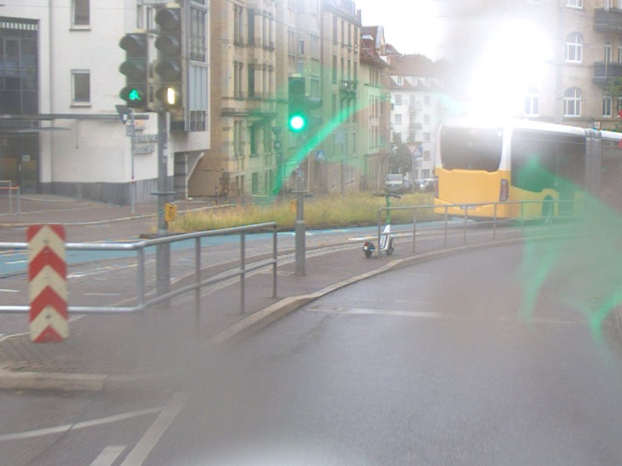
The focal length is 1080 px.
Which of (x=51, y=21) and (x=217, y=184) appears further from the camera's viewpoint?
(x=217, y=184)

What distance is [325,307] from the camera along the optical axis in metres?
13.3

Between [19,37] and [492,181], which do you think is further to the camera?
[19,37]

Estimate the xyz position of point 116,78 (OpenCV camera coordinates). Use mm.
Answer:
(-8523, -6495, 48200)

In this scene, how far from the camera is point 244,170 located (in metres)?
67.8

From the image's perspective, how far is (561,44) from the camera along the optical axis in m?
60.4

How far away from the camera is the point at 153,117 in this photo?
51.5 meters

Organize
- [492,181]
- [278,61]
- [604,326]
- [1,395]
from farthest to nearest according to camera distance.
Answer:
[278,61] > [492,181] > [604,326] > [1,395]

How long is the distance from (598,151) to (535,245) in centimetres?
1303

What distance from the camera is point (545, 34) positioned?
216 ft

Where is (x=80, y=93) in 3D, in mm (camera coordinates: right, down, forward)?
(-11361, -6625, 54514)

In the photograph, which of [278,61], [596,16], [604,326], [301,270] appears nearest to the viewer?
[604,326]

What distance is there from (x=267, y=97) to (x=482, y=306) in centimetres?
5734

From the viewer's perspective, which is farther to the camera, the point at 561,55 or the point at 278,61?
the point at 278,61

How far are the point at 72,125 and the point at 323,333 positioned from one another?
3979cm

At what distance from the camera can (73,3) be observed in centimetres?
4844

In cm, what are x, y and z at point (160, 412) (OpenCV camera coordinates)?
(-95, 109, 704)

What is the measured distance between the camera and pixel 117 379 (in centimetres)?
789

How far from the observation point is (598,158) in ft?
127

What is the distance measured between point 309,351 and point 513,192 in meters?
24.1

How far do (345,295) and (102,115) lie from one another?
3556 centimetres

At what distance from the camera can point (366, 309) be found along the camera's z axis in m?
13.1

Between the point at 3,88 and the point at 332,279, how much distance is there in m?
34.3
